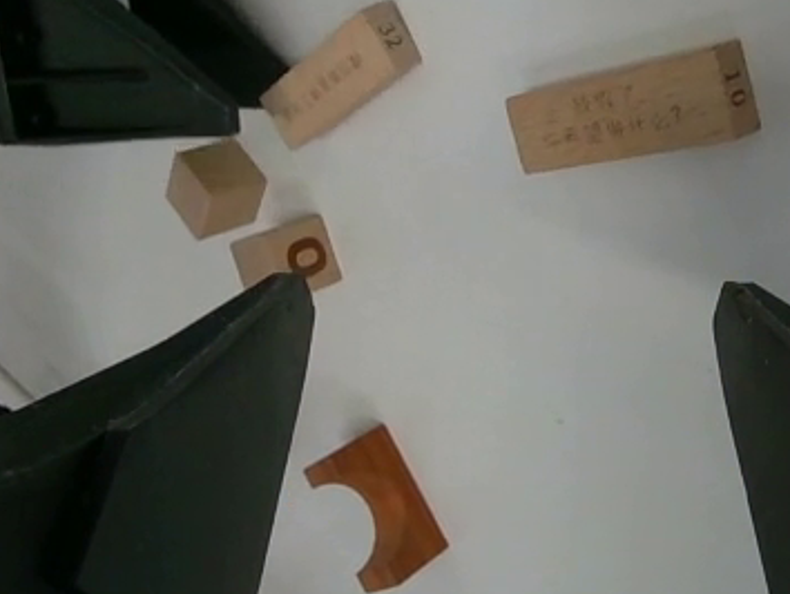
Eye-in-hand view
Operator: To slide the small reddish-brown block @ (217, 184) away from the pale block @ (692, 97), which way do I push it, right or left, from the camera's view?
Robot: Left.
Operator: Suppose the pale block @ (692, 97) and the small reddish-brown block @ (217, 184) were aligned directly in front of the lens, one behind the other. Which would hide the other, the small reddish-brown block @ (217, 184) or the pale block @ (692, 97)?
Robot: The pale block.
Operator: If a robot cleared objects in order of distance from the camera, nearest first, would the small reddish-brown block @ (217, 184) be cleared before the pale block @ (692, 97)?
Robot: No.
